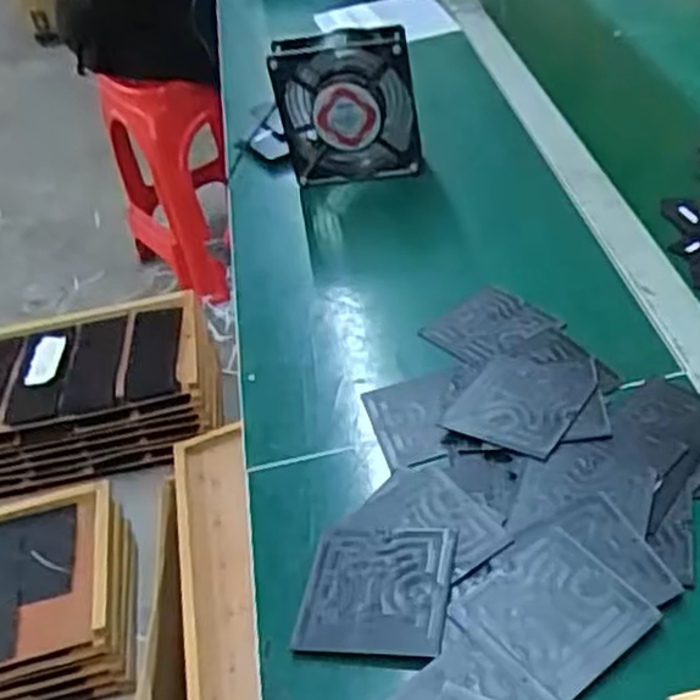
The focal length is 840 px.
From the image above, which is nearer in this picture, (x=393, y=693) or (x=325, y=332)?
(x=393, y=693)

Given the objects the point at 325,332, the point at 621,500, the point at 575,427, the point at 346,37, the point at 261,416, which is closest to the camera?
the point at 621,500

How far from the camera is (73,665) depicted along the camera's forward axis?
1.194m

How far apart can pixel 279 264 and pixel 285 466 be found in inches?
9.69

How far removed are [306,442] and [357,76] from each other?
0.365m

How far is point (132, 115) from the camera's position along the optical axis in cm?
193.6

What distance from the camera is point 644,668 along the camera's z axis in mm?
380

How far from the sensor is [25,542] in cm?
133.9

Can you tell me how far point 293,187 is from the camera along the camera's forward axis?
0.856 meters

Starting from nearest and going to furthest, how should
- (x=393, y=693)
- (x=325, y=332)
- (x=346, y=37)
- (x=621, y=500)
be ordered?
(x=393, y=693) → (x=621, y=500) → (x=325, y=332) → (x=346, y=37)

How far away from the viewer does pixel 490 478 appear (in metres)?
0.498

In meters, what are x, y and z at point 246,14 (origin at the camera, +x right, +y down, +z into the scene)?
(-0.139, -0.477, 1.336)

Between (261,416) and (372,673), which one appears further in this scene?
(261,416)

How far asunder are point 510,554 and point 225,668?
636 mm

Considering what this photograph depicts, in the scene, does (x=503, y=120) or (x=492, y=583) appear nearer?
(x=492, y=583)

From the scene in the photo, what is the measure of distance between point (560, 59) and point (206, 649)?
91.4cm

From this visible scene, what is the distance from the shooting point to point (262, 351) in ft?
2.150

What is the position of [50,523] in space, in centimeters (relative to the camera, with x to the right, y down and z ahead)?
(-46.2, 27.9, 135.5)

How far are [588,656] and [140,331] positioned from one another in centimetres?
140.8

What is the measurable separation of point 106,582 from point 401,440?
900mm

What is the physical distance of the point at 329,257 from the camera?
0.771 m

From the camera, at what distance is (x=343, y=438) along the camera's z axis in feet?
1.821

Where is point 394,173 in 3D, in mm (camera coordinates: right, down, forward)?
(46, -162, 824)
